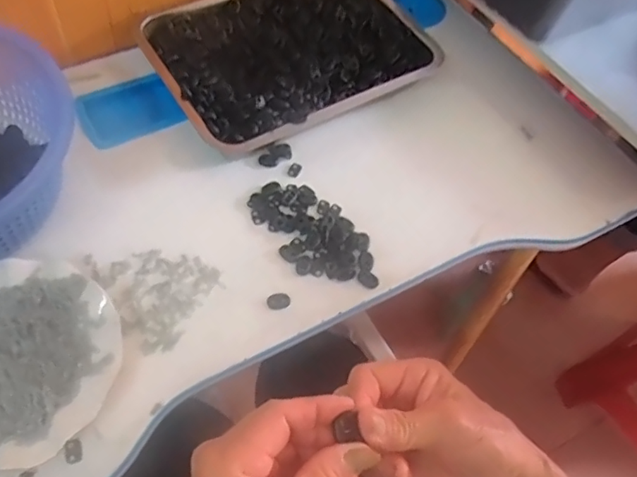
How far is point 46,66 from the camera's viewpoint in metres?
0.506

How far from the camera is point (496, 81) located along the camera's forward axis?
2.385 ft

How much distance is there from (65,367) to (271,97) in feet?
1.127

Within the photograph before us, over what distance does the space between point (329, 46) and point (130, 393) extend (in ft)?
1.469

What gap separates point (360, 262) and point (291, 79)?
227mm

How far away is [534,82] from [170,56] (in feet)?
1.497

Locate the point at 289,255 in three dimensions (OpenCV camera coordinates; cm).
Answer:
(-3.0, 1.8, 54.5)

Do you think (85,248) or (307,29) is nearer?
(85,248)

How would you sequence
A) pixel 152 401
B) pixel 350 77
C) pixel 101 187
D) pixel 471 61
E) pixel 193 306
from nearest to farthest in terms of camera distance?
pixel 152 401 < pixel 193 306 < pixel 101 187 < pixel 350 77 < pixel 471 61

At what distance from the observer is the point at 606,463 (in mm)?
1221

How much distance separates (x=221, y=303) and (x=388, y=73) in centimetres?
34.5

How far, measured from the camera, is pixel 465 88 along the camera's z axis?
0.699 m

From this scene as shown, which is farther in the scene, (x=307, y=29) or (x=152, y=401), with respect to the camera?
(x=307, y=29)

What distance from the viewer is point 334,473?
285mm

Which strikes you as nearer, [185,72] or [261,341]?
[261,341]

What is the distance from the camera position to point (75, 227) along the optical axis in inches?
20.93

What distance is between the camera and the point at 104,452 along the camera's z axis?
0.422m

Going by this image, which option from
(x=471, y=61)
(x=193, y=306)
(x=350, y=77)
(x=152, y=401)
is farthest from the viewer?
(x=471, y=61)

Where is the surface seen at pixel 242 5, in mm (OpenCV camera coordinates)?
(-97, -293, 693)

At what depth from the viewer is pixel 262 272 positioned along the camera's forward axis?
20.86 inches

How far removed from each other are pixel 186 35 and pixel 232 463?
522mm

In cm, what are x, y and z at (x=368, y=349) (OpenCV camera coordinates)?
(10.5, 23.8, 116.2)

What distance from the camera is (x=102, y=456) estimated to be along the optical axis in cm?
42.1
